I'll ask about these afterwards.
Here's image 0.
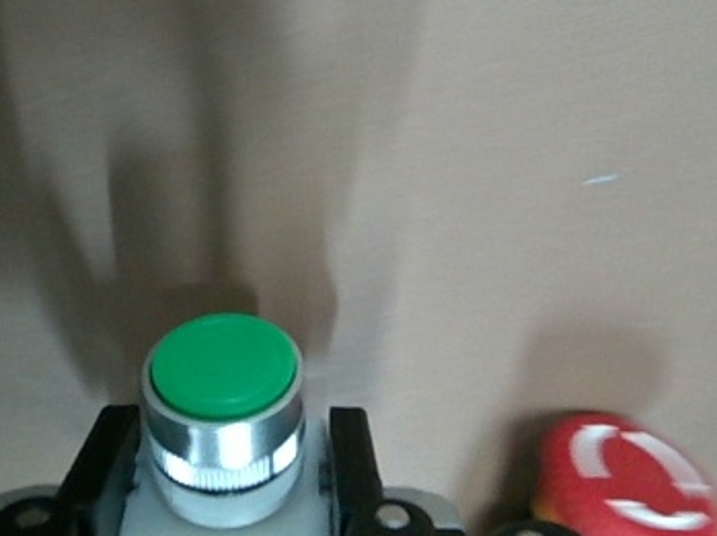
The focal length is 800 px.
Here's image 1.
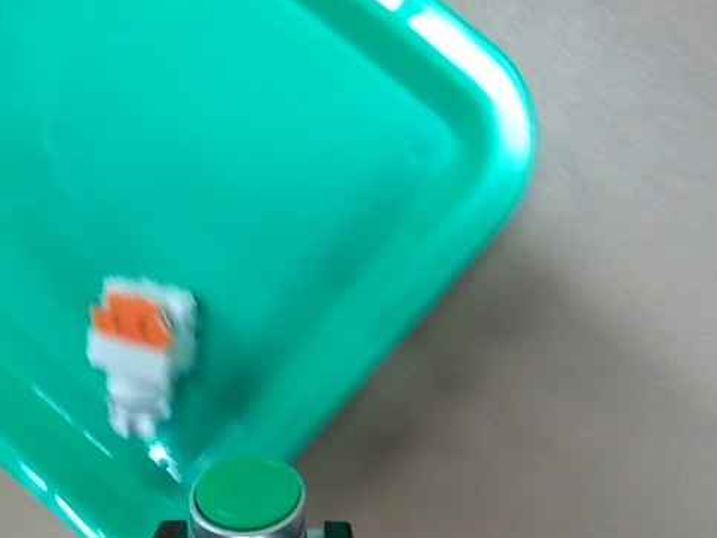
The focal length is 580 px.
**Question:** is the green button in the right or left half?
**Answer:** left

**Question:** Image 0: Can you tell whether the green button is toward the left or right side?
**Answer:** left

